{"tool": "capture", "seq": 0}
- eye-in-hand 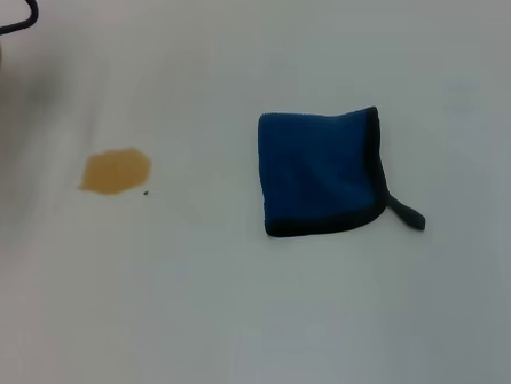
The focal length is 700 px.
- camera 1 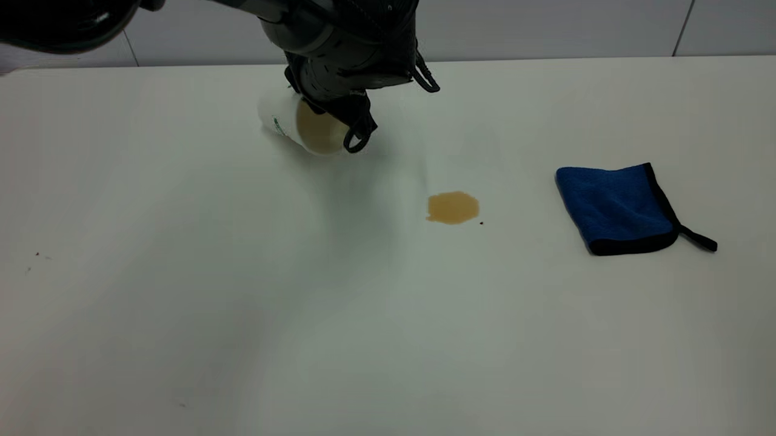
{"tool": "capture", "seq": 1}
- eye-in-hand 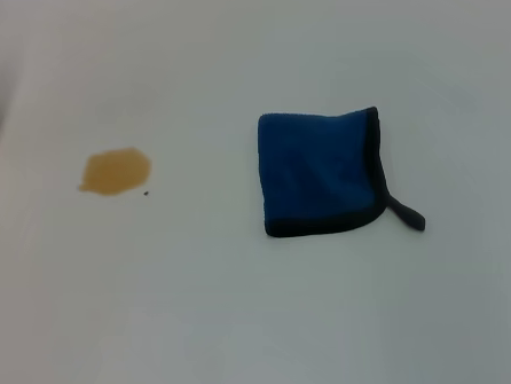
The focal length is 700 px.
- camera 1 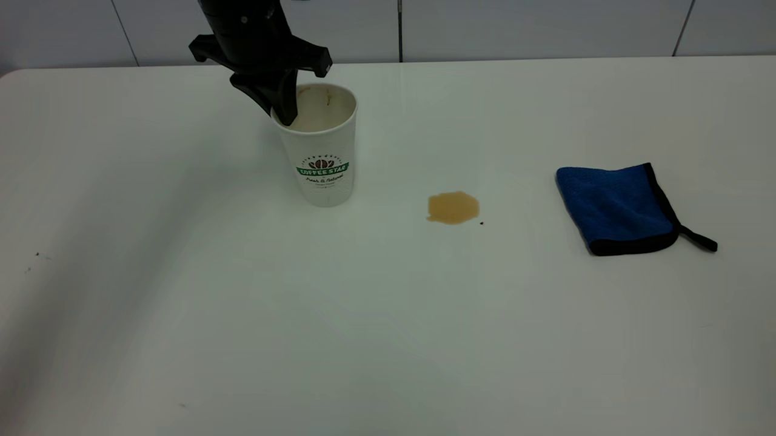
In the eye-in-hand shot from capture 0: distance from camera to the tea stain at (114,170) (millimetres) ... 610
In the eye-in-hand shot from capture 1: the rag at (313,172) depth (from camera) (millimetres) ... 583
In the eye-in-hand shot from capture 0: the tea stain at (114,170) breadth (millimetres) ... 58
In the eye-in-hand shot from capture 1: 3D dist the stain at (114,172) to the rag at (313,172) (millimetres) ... 175
